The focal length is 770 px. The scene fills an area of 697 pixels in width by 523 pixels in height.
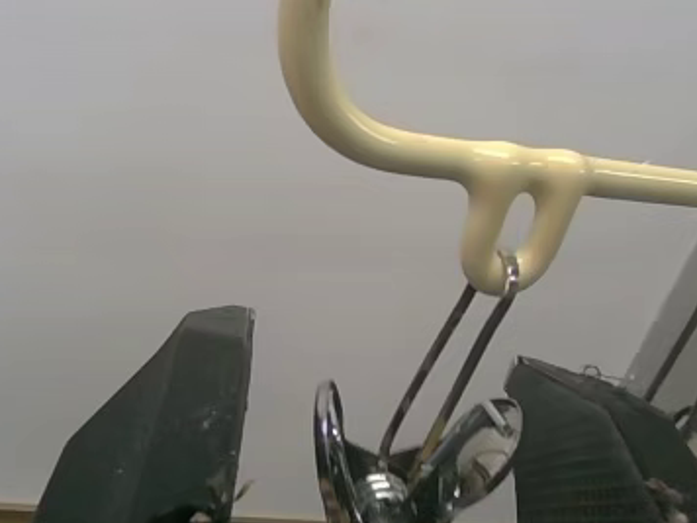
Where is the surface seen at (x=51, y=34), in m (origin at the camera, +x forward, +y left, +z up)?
(0.614, 0.232, 0.177)

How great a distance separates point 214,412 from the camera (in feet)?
0.238

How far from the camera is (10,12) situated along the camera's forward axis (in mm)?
604

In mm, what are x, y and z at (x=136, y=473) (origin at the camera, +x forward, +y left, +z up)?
(65, 18, -18)

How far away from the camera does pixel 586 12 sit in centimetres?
71.3

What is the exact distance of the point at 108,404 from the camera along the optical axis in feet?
0.247

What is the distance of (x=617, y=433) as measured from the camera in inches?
3.08

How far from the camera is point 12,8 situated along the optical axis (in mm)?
603

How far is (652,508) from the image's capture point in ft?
0.224

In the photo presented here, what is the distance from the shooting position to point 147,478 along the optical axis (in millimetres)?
64

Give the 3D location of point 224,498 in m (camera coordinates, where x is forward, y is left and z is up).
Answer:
(0.064, 0.010, -0.020)

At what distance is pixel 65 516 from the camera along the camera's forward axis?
0.061 metres
